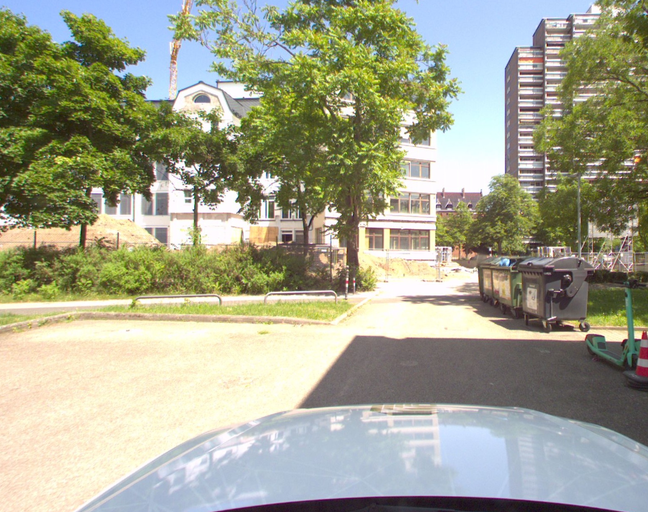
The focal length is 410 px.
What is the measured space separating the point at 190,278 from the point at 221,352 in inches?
331

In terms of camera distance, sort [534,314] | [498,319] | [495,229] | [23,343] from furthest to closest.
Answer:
1. [495,229]
2. [498,319]
3. [23,343]
4. [534,314]

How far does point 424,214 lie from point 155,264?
35.6 metres

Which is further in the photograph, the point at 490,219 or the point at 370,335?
the point at 490,219

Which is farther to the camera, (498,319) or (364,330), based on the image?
(498,319)

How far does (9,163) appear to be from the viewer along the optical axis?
17.2m

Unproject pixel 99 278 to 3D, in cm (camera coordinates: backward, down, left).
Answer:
(-1529, 73, 725)

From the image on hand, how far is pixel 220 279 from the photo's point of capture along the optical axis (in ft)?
50.3

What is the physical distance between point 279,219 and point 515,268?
140 ft

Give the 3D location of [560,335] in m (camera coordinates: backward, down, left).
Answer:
(-7.09, 1.52, -4.54)

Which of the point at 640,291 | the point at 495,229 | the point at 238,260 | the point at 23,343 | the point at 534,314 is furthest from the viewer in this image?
the point at 495,229

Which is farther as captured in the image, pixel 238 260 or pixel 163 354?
pixel 238 260

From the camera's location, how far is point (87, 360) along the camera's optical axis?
6.67m

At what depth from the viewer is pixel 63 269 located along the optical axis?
1573cm

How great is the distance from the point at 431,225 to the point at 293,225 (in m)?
16.4

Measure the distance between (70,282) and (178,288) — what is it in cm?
337

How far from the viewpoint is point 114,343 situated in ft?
25.6

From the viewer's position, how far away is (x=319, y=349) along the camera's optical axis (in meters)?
6.88

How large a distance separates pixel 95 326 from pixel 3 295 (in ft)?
25.7

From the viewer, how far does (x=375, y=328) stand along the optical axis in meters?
8.55

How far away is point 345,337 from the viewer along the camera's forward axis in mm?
7688

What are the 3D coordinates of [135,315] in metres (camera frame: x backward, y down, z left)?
(-10.13, 1.31, 4.06)

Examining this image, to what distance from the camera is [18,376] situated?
20.1 feet
